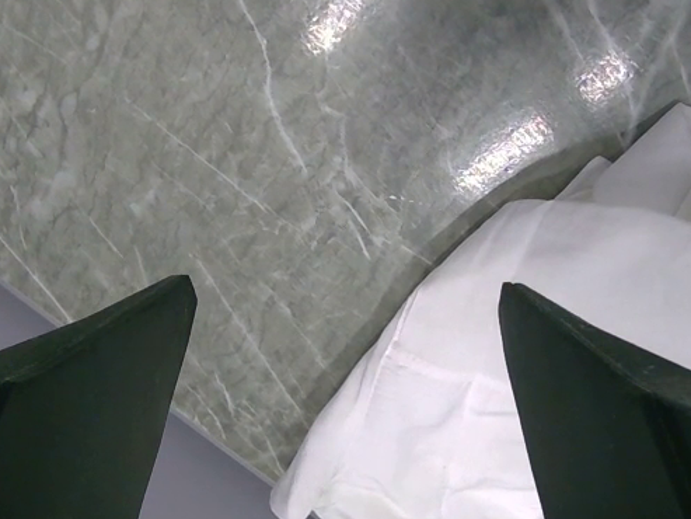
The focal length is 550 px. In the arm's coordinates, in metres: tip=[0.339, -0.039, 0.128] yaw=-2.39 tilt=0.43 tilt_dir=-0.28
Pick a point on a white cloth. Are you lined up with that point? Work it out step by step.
White cloth: at (679, 244)
Spot straight below the gripper: (416, 141)
Error right in the image ≈ 0.102 m
Error up in the image ≈ -0.011 m
Image right, in the arm's axes = (cos(yaw), sin(yaw)) = (cos(-2.39), sin(-2.39)) = (-0.731, -0.683)
Image up, in the arm's axes = (-sin(yaw), cos(yaw)) = (0.683, -0.731)
Move = error right × image right + error up × image up = 0.102 × (-0.731, -0.683) + (-0.011) × (0.683, -0.731) = (-0.082, -0.062) m
Target = tip + move = (0.339, -0.039) + (-0.082, -0.062) = (0.257, -0.101) m
Length of the move = √((-0.082)² + (-0.062)²) = 0.103 m
Lined up (within 0.02 m)? 0.103 ≥ 0.02, so no
